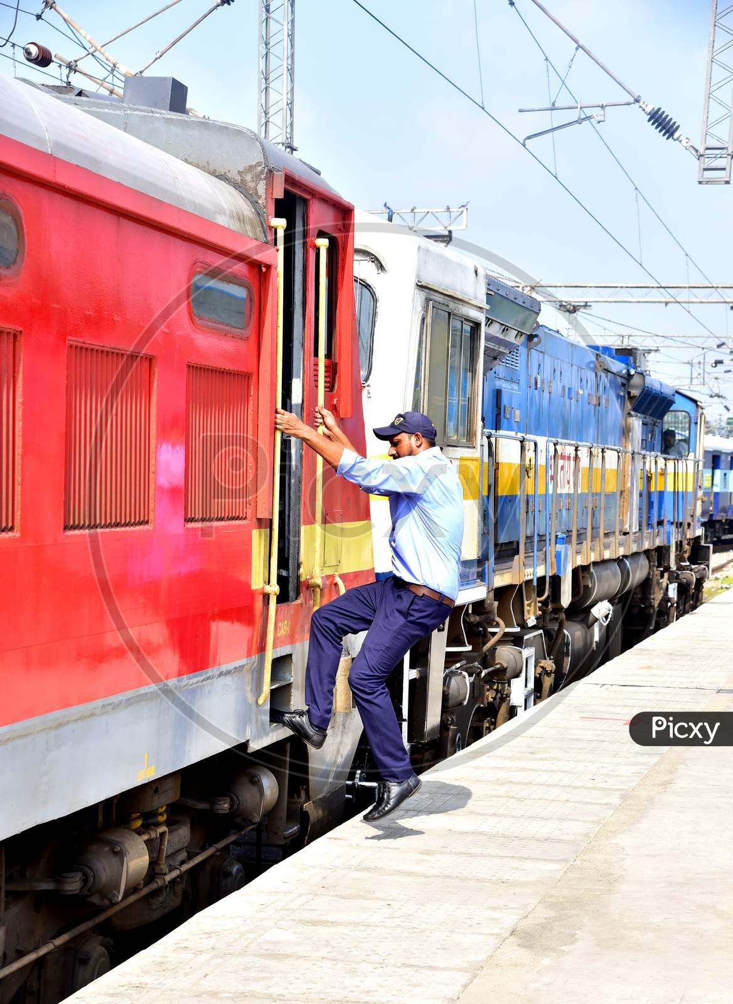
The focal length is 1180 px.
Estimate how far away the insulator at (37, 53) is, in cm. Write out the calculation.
Opposite edges: (23, 47), (52, 62)
True span ≈ 23.6 cm
Span in the image = √((52 − 23)² + (62 − 47)²) = 33 px
Depth = focal length × true span ÷ span in the image = 1180 × 23.6 ÷ 33 = 843.9 cm
